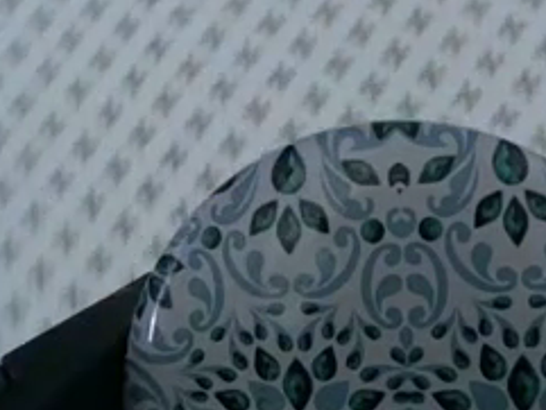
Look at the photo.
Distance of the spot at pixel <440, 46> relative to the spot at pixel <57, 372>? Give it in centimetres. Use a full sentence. The vector from the spot at pixel <57, 372> to the spot at pixel <440, 46> has a length of 15.2 cm.
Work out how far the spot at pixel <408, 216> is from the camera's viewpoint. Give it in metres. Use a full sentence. Relative to the camera, the spot at pixel <408, 216> sits at a depth of 0.076 m.
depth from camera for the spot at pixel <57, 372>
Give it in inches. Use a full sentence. The camera sees the spot at pixel <57, 372> at a depth of 2.9 in.
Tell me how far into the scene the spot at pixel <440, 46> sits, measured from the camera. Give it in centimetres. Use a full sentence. Looking through the camera, the spot at pixel <440, 46> is about 19.7 cm away.
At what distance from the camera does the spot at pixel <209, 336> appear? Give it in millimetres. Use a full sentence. The distance between the lens and the spot at pixel <209, 336> is 79 mm.
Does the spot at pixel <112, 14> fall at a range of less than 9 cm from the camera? No.
